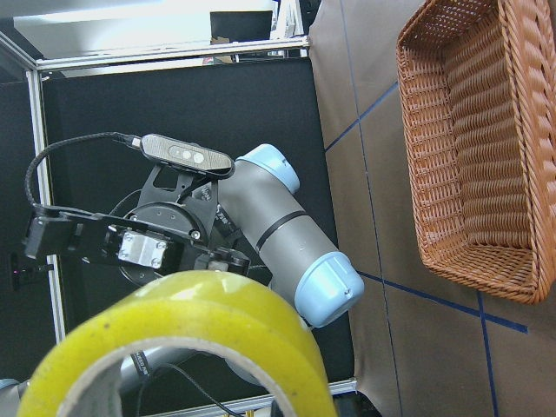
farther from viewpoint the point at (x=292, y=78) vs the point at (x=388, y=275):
the point at (x=292, y=78)
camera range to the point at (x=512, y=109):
449 mm
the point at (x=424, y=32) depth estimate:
534 mm
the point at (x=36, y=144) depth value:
1309 mm
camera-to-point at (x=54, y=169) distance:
1334 mm
